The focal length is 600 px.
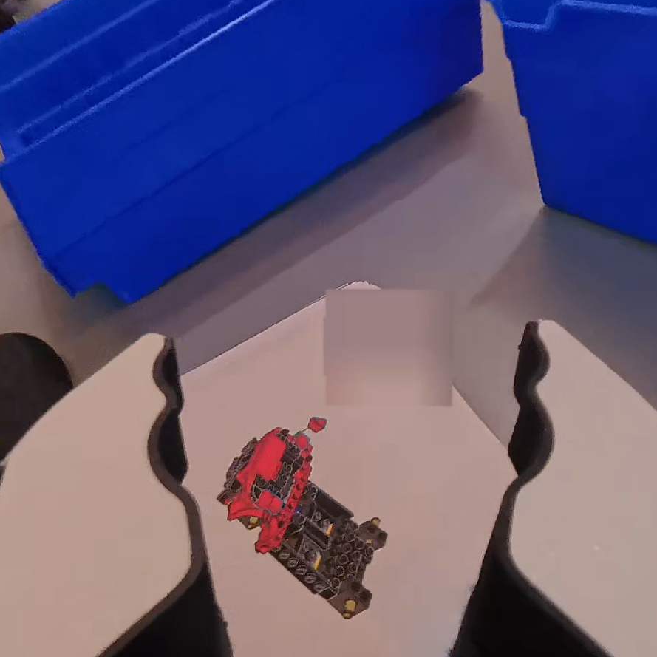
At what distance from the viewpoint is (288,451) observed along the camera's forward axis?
24.2cm

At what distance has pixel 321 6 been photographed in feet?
1.002

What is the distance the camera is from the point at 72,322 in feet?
1.180

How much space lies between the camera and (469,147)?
35.8cm

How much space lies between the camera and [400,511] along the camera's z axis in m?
0.205

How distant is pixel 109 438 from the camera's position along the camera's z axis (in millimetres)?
93

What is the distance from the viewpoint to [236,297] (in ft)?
1.079
